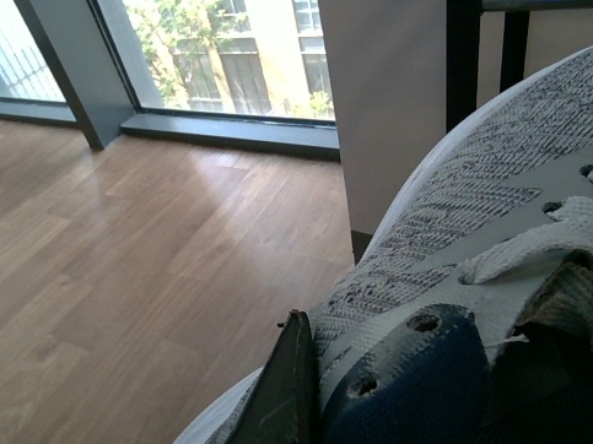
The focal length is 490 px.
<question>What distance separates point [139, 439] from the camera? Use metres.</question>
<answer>0.885 m</answer>
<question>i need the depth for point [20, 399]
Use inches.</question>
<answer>39.4 in</answer>
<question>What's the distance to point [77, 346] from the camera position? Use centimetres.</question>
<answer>108.9 cm</answer>
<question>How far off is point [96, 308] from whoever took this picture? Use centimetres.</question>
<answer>117.7 cm</answer>
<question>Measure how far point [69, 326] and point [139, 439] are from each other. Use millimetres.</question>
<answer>395 mm</answer>
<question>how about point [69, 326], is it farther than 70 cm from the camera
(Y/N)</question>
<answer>Y</answer>
